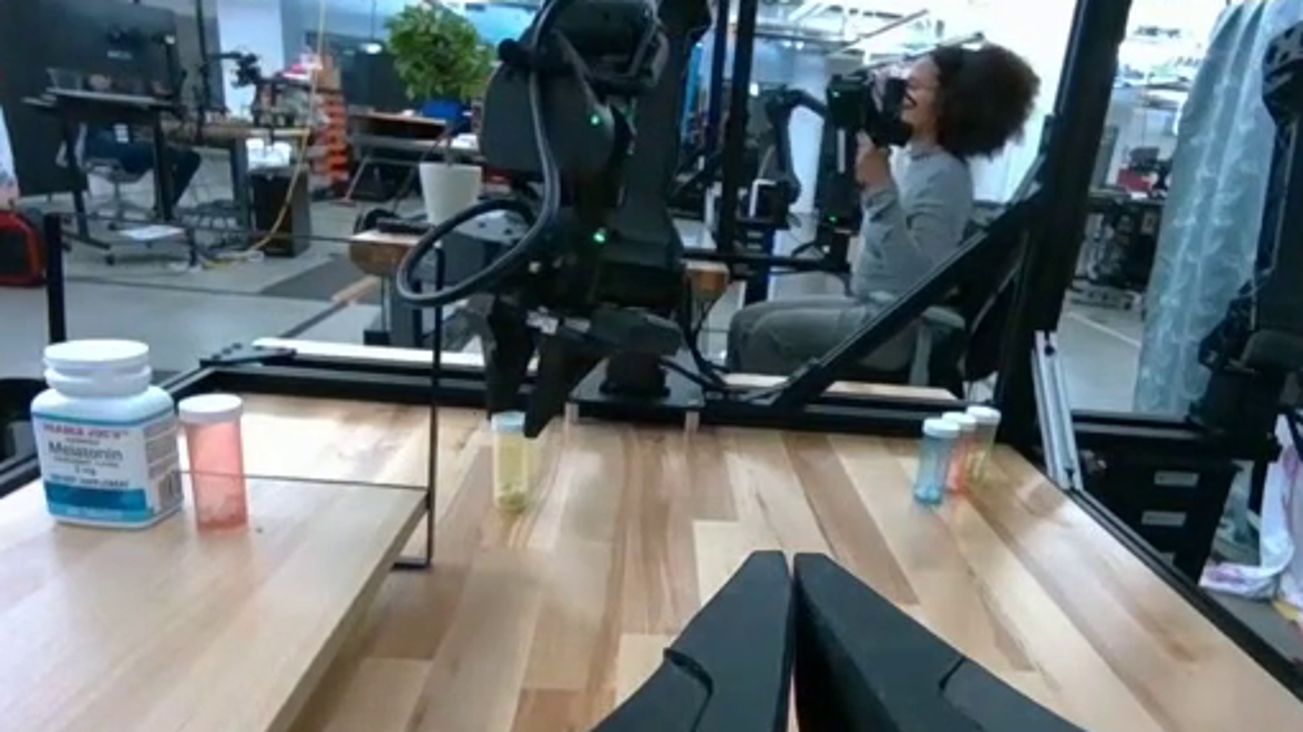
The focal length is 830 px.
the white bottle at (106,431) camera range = 37.9 centimetres.
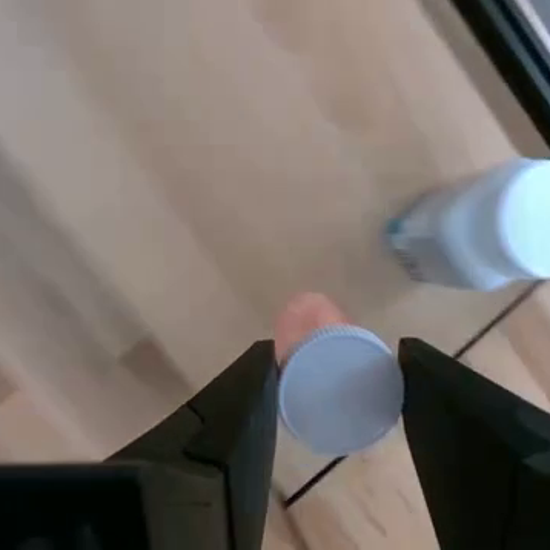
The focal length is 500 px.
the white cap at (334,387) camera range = 9.8 centimetres.
